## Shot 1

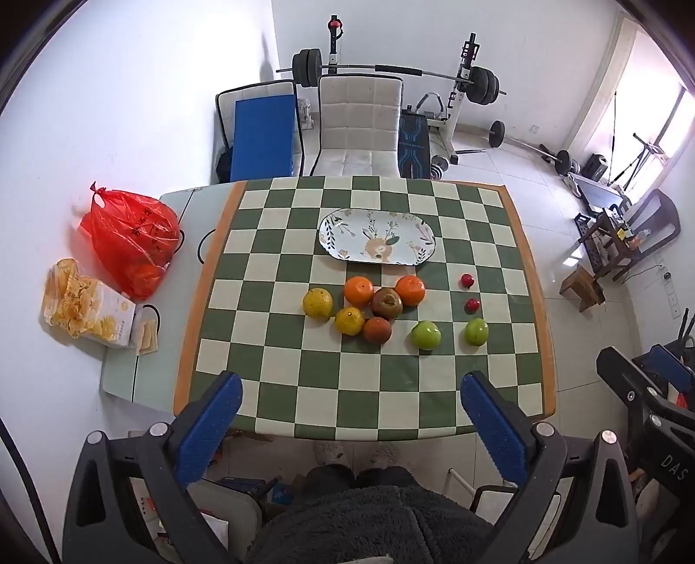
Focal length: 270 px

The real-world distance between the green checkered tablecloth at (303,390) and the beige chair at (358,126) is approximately 48 in.
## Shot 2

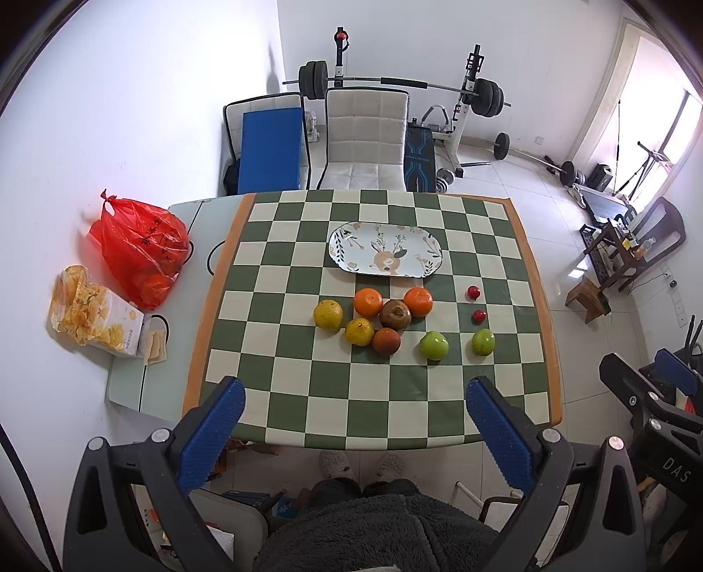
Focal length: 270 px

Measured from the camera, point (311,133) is 82 in away.
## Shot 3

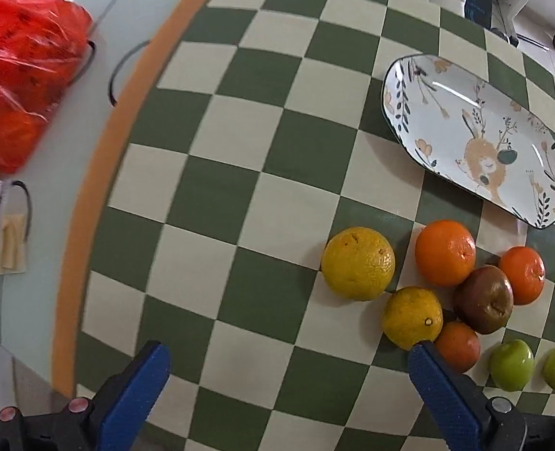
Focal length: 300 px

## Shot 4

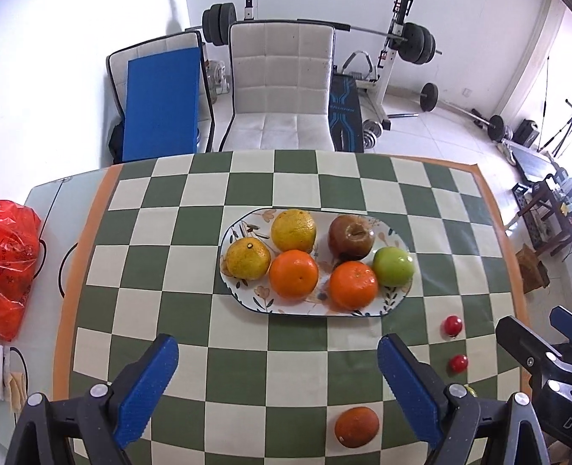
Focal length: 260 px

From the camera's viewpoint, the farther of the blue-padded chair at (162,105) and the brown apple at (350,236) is the blue-padded chair.
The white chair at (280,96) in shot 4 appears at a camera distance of 38 in.
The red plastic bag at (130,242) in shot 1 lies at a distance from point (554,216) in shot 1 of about 103 in.
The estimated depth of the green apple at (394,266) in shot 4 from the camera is 12 in.
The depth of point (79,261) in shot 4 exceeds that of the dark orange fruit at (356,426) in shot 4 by 5 in.
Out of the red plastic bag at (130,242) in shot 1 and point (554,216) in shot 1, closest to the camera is the red plastic bag at (130,242) in shot 1.
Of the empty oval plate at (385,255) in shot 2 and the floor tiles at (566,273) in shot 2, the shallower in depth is the empty oval plate.
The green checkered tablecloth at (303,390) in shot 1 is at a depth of 19 in.
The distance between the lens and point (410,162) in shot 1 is 63 in.
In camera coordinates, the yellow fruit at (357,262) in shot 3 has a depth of 8 in.
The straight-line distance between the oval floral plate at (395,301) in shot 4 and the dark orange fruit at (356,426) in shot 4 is 7 in.
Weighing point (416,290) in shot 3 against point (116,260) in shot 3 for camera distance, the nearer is point (416,290) in shot 3.
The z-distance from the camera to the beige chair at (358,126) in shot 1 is 44 in.
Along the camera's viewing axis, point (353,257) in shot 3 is 8 in out.
